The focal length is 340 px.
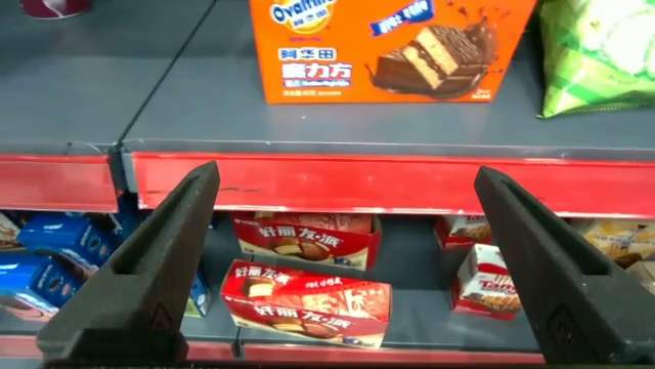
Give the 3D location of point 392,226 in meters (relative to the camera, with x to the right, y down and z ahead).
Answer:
(0.135, 0.086, 0.691)

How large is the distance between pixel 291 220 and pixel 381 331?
222 millimetres

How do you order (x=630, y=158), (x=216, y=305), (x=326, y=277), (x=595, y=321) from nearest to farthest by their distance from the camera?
(x=595, y=321), (x=630, y=158), (x=326, y=277), (x=216, y=305)

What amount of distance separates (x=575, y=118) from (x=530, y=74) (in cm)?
6.4

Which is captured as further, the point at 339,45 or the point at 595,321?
the point at 339,45

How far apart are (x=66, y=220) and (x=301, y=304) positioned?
1.313 ft

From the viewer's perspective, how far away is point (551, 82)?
0.826 feet

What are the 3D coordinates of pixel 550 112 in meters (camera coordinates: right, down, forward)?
(0.166, -0.053, 0.248)

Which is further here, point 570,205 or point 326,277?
point 326,277

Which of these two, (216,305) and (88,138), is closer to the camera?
(88,138)

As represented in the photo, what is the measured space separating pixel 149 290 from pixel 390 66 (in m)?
0.217

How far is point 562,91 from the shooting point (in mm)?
243

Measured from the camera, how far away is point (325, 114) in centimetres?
25.4

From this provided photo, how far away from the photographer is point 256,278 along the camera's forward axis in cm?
50.1

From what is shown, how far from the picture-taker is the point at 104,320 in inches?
2.55

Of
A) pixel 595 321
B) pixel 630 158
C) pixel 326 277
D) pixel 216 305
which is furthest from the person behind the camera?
pixel 216 305

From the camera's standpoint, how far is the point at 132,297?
7.0 cm

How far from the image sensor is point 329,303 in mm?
473

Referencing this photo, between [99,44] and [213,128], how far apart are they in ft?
0.665

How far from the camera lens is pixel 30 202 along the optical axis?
0.244m

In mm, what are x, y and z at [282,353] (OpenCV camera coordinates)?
(-71, 275, 544)

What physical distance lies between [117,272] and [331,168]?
0.541ft

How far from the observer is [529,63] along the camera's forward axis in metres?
0.304
